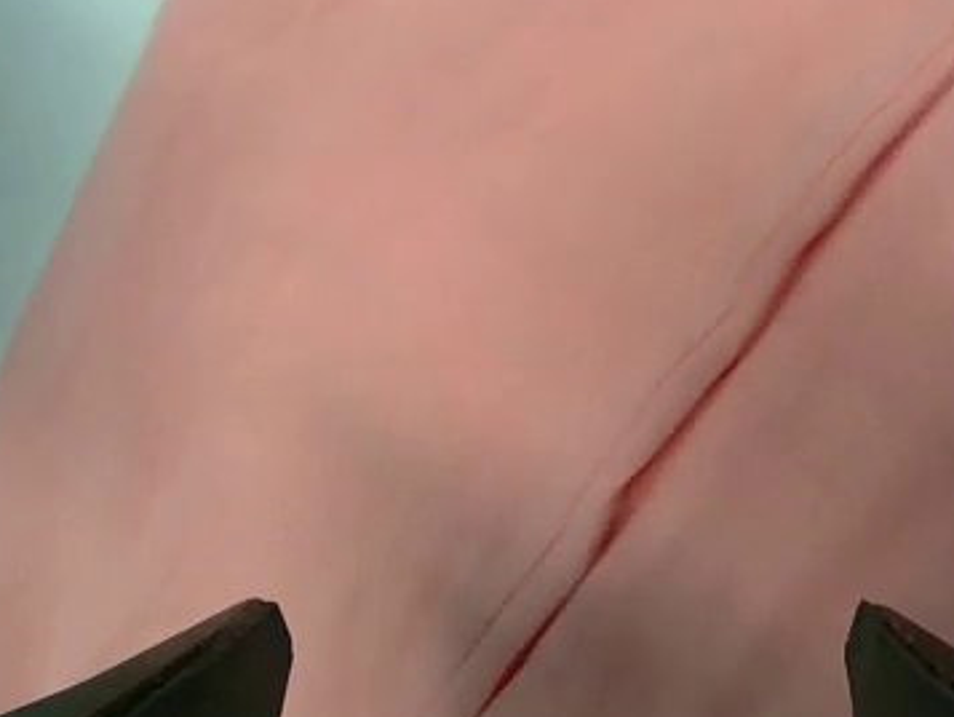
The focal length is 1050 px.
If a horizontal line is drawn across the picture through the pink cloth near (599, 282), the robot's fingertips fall below it.
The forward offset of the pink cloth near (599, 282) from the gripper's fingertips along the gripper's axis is 6 centimeters.
